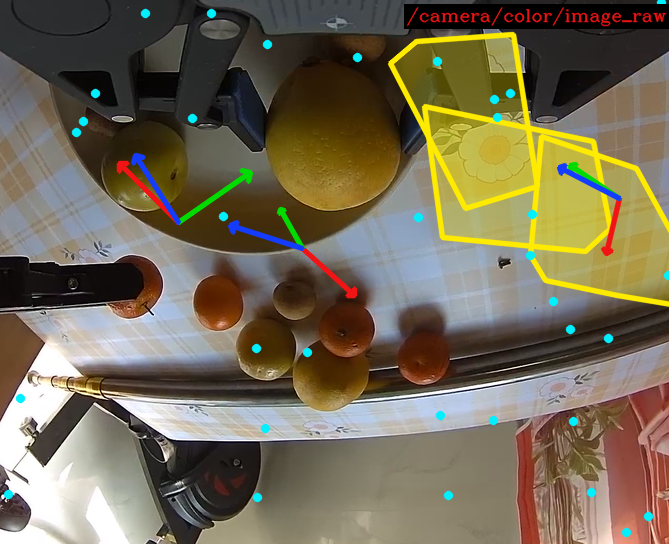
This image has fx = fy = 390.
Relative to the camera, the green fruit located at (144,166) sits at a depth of 168 mm.
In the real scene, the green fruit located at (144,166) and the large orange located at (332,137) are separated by 102 mm, point to point.
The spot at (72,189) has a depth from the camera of 236 mm.
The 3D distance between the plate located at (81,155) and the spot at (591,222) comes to 305 mm.
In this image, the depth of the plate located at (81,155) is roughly 183 mm.
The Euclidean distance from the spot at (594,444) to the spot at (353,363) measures 797 mm.
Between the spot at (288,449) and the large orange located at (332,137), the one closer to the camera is the large orange located at (332,137).
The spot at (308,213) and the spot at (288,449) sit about 1537 mm from each other.
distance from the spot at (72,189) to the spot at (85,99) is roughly 210 mm
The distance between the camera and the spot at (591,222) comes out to 201 mm.
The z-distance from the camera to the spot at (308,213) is 204 mm.
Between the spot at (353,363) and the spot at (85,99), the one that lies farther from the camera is the spot at (353,363).
